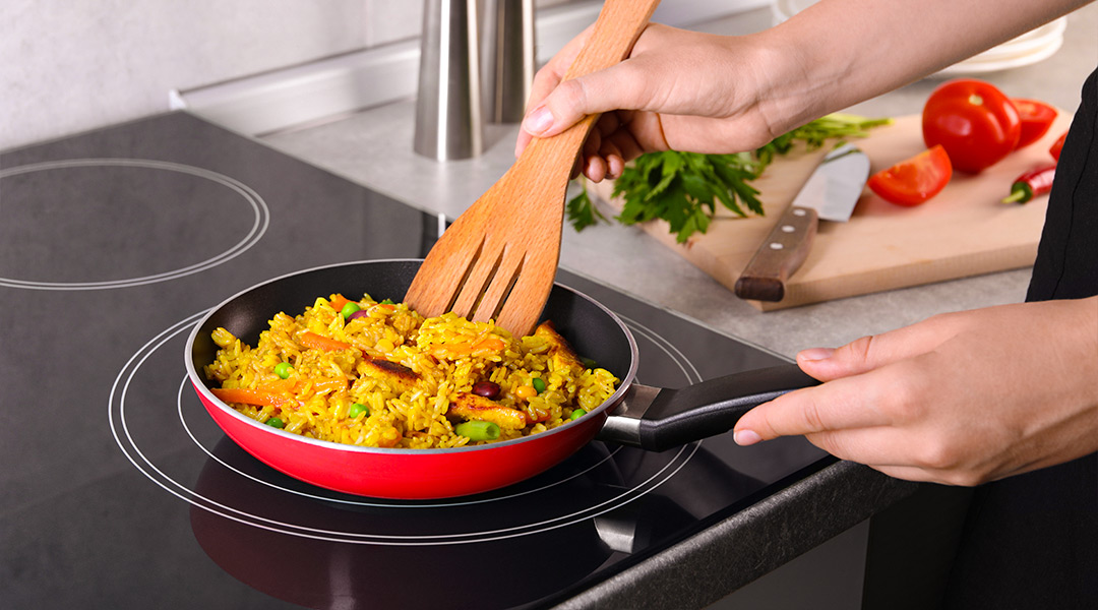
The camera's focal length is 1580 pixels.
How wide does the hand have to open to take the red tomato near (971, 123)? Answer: The width of the red tomato near (971, 123) is 2.9 inches.
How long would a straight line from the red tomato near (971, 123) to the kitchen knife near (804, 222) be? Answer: The distance separating the red tomato near (971, 123) and the kitchen knife near (804, 222) is roughly 7.6 inches.
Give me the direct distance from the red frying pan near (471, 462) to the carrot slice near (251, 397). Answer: As the crow flies, the red frying pan near (471, 462) to the carrot slice near (251, 397) is 5.0 inches.
